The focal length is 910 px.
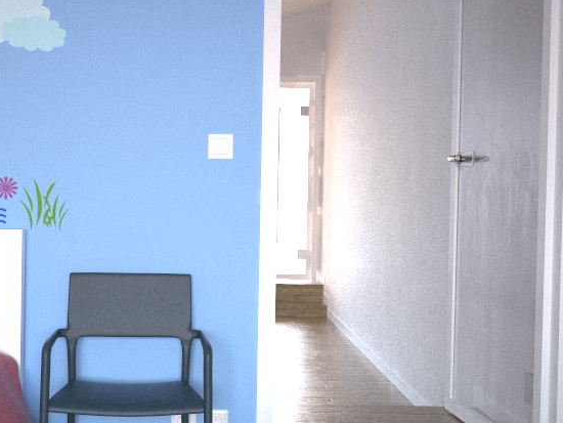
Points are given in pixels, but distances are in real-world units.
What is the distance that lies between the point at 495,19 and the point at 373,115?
3230mm

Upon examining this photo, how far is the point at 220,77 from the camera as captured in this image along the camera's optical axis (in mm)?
2951

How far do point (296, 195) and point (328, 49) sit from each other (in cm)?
153

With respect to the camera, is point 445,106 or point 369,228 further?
point 369,228

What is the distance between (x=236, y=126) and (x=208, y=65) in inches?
8.7

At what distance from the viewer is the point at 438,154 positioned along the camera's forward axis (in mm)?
4952

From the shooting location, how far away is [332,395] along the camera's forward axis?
18.1 ft

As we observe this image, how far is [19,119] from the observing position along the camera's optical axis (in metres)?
2.89

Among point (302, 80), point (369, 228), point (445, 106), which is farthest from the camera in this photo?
point (302, 80)

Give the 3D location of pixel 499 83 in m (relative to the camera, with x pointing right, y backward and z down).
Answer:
(0.82, -3.55, -0.49)

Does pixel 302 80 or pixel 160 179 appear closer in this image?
pixel 160 179

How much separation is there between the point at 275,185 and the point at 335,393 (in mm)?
2881

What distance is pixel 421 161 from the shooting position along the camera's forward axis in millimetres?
5331

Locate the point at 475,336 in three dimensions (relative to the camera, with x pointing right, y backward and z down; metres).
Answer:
(0.77, -3.75, 0.50)

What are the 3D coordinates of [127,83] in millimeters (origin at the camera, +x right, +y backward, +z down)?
(-502, -2924, -418)

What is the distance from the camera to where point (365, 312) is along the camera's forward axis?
22.8 ft

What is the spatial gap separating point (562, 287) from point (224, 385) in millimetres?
1144

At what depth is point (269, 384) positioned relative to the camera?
9.77 ft

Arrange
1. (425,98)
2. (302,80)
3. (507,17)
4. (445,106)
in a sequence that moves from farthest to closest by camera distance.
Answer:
1. (302,80)
2. (425,98)
3. (445,106)
4. (507,17)

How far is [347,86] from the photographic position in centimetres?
802

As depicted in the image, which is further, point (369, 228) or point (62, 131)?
point (369, 228)

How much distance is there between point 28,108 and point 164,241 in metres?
0.62

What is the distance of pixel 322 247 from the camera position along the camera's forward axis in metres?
9.41
